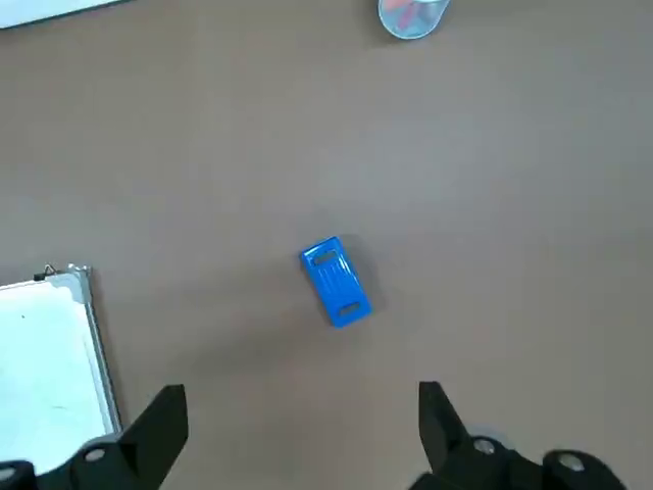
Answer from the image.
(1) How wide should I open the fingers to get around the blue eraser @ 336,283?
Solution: about 5.4 cm
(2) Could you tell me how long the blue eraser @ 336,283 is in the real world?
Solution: about 10.9 cm
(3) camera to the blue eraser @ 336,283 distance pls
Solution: about 49.1 cm
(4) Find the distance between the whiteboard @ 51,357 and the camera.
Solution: about 53.7 cm
